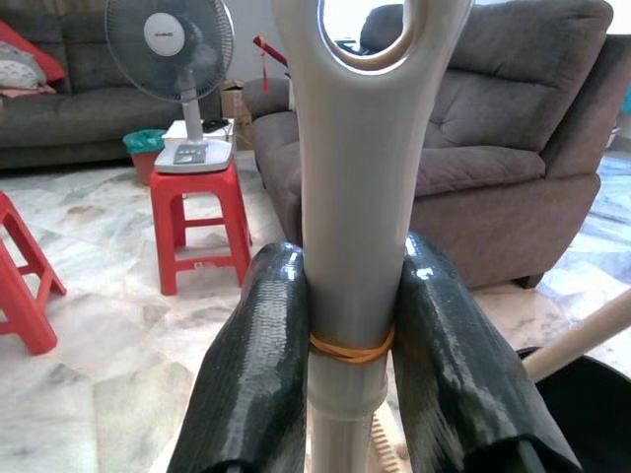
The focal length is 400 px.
Q: From where this photo was taken, how far away is the spot at 349,445? A rough figure will do.
A: About 11 cm.
Q: Work out how far the spot at 29,238 is from the spot at 350,443. A rough figure will do.
A: About 143 cm.
Q: What's the depth of the spot at 350,443 in this frame? A rough figure will do.
A: About 11 cm.
Q: Camera-to-spot at 29,238 range? A rough figure will do.
A: About 123 cm.
Q: depth from camera for the spot at 353,457
A rough figure will do.
A: About 12 cm.
Q: What distance separates the spot at 349,445 from the spot at 17,237? A rough figure will do.
A: About 144 cm.
Q: Guess how far the spot at 17,237 is from the lens. A rough figure will do.
A: About 122 cm.
